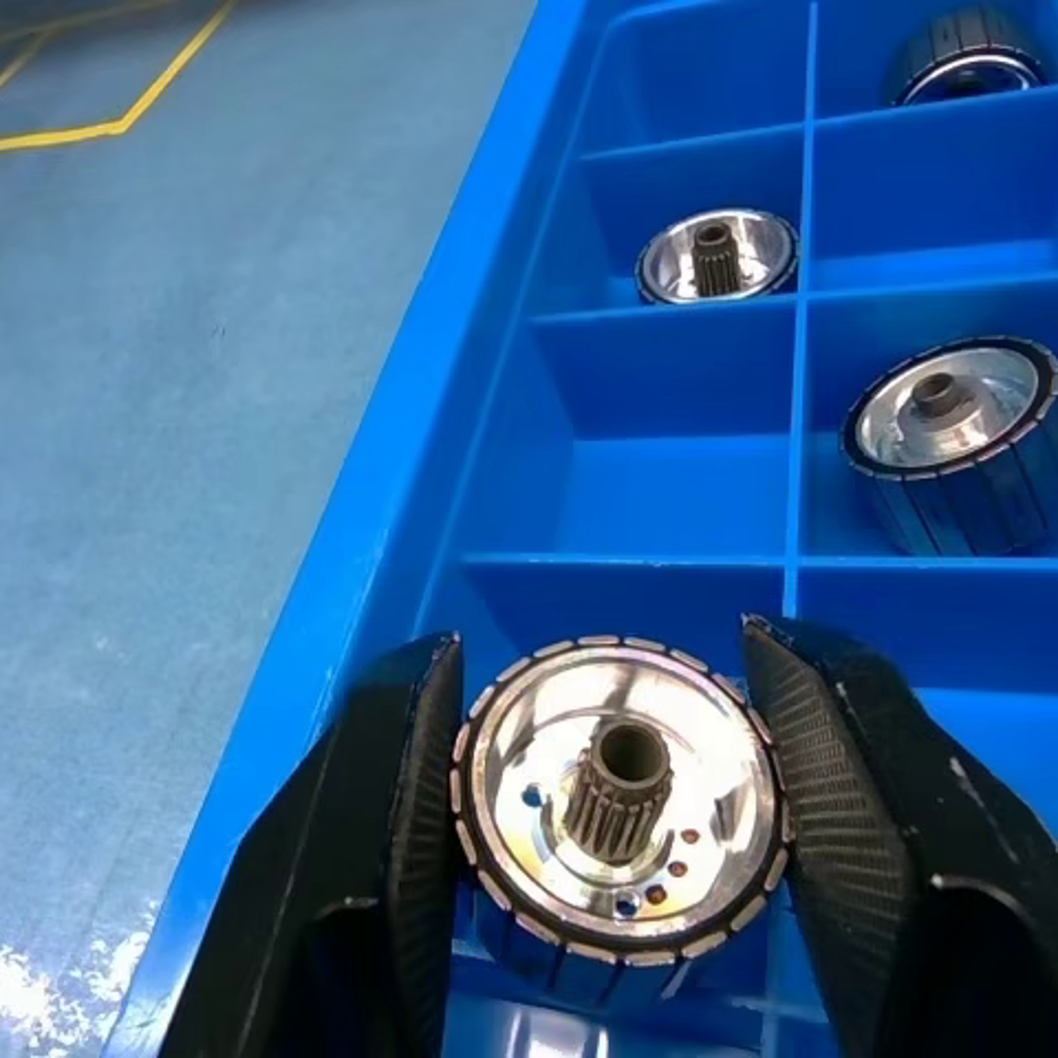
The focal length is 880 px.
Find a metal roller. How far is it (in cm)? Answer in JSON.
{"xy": [616, 792], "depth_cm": 8.7}
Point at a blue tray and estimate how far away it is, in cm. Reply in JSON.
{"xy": [580, 461], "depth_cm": 18.8}
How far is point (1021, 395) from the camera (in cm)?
13.6
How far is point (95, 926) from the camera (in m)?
0.169
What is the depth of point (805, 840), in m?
0.088
